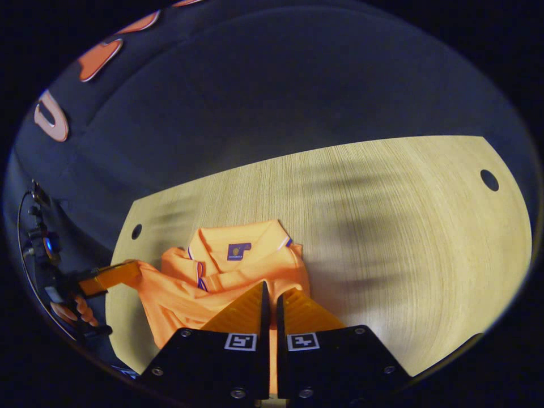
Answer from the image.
Looking at this photo, what's the depth of the spot at [382, 148]? Measure in inches.
10.3 inches
how far apart the spot at [212, 94] and the spot at [382, 148]
Measure in inches.
11.3 inches
Note to self: check how much farther the spot at [128, 161] is from the camera than the spot at [372, 215]. Measure in inches.
4.3 inches
What's the additional depth of the spot at [380, 160] compared with the spot at [395, 102]? Measure in inches.
2.8 inches
Distance of the spot at [128, 161] relative to the spot at [372, 215]? Measure in inches.
19.5 inches
Calculate the distance from the spot at [395, 102] to the spot at [132, 184]. Measure in inches.
25.4 inches
For this image, determine the depth of the spot at [212, 94]. Measure in inches.
7.7 inches
